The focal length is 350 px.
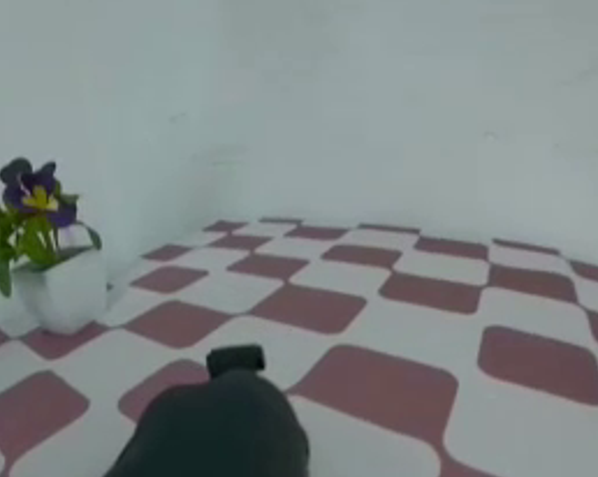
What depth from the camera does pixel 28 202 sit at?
8.75 inches

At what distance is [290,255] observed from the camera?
0.416 m

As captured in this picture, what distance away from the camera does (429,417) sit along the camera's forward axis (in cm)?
16.9

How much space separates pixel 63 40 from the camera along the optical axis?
27.22 inches

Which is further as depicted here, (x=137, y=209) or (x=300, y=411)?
(x=137, y=209)

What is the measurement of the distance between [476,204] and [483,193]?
0.67 inches

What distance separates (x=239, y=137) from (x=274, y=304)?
1.281ft

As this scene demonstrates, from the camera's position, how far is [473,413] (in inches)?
6.74

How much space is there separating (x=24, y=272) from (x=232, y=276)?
0.206 metres

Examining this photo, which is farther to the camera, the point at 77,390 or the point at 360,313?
the point at 360,313

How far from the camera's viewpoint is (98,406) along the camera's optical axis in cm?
16.9

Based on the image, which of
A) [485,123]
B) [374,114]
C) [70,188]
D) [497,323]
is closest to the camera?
[497,323]

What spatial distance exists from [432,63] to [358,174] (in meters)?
0.176

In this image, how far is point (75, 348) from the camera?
232 millimetres

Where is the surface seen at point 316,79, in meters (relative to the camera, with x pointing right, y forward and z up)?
(0.032, 0.524, 0.229)

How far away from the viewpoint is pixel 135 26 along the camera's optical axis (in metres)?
0.622

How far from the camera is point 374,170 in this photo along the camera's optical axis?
524 millimetres

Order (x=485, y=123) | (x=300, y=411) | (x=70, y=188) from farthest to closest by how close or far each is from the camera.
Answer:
(x=70, y=188) > (x=485, y=123) > (x=300, y=411)

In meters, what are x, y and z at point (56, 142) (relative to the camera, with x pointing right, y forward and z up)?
(-0.531, 0.689, 0.252)

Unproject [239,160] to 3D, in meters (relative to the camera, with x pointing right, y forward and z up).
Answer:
(-0.097, 0.615, 0.136)

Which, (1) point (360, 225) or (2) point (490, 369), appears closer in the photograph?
(2) point (490, 369)

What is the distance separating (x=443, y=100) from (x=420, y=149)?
0.223 ft

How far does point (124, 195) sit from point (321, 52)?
1.750 ft
